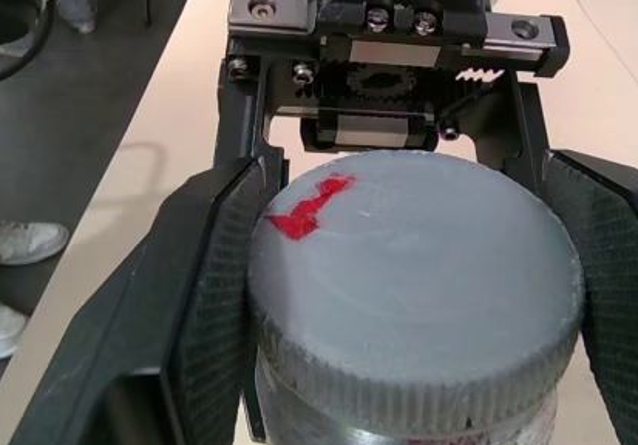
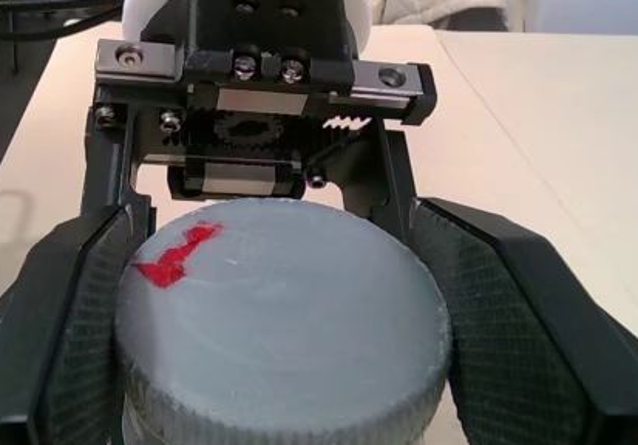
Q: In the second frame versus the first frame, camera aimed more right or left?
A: Right
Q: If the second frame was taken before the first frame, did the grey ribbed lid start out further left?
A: Yes
